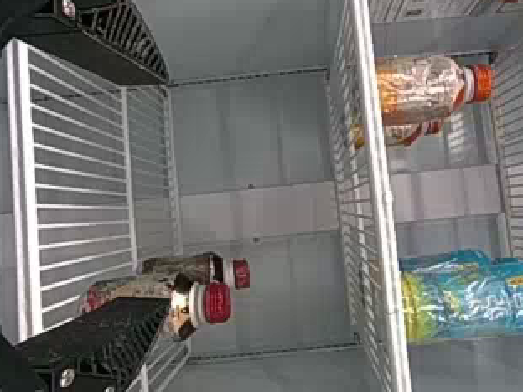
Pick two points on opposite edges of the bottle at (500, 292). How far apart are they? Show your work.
Actual span ~ 6.3 cm
Edges: (498, 265), (504, 334)
Span in the image = sqrt((504 - 498)**2 + (334 - 265)**2) = 69 px
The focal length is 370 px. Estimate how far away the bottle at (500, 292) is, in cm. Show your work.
Depth = focal length * actual span / span in the image = 370 * 6.3 / 69 = 33.8 cm
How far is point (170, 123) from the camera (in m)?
0.633
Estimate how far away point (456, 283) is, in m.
0.341
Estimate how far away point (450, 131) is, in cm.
65.1
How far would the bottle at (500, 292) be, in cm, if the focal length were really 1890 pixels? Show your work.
Depth = focal length * actual span / span in the image = 1890 * 6.3 / 69 = 172.6 cm
